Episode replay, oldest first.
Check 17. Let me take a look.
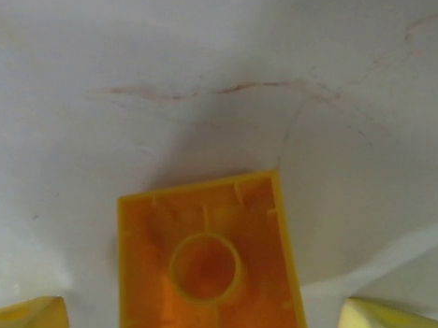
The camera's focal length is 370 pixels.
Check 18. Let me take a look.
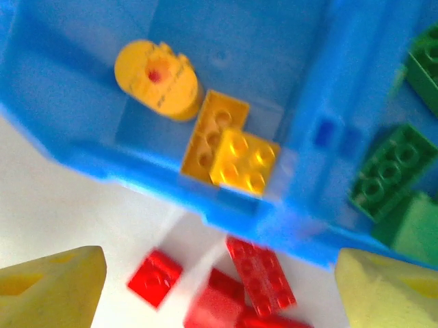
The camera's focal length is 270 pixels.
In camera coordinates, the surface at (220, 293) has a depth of 0.193 metres.
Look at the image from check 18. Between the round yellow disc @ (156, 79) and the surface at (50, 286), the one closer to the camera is the surface at (50, 286).
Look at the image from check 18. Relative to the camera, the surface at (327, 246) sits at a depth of 0.161 metres.
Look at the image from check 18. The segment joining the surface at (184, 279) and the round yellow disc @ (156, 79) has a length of 0.163 metres.
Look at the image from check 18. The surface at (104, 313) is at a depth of 0.235 metres.
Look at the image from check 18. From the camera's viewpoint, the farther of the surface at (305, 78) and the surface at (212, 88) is the surface at (212, 88).
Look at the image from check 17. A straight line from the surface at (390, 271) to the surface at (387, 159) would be 0.029 metres long.
